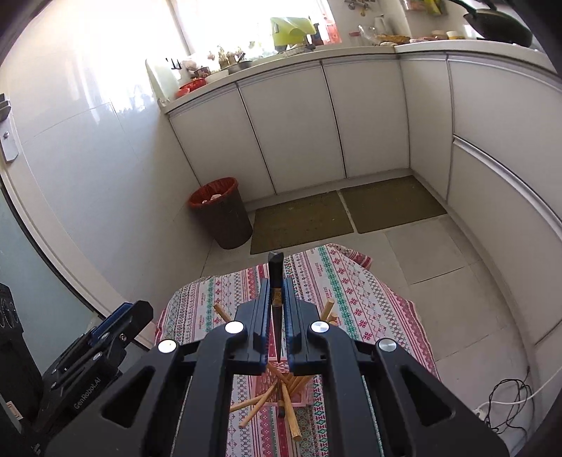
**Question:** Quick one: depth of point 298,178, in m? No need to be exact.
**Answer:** 1.15 m.

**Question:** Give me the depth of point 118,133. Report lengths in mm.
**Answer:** 578 mm.

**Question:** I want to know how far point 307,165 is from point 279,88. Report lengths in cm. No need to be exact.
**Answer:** 43 cm.

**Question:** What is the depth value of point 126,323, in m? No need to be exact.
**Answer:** 0.12 m.

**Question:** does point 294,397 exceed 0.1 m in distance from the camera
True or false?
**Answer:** True.

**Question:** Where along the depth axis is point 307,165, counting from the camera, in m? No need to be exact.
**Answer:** 1.10 m.

